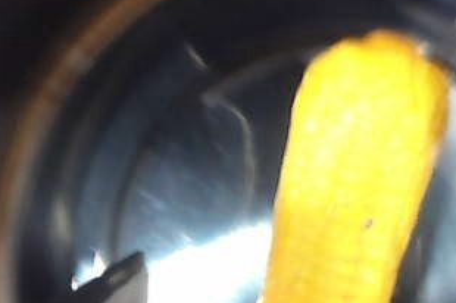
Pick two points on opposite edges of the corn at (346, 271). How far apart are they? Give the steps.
Actual size: about 3.1 cm
Edge pixels: (268, 255), (397, 282)
Apparent size = sqrt((397 - 268)^2 + (282 - 255)^2) = 132 px
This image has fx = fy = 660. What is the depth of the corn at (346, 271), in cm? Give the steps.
Depth = focal length * actual size / apparent size = 660 * 3.1 / 132 = 15.5 cm
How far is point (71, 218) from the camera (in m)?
0.190
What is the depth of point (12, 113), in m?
0.165
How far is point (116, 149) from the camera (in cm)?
19.7
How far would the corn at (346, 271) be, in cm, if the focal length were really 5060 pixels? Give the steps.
Depth = focal length * actual size / apparent size = 5060 * 3.1 / 132 = 118.8 cm
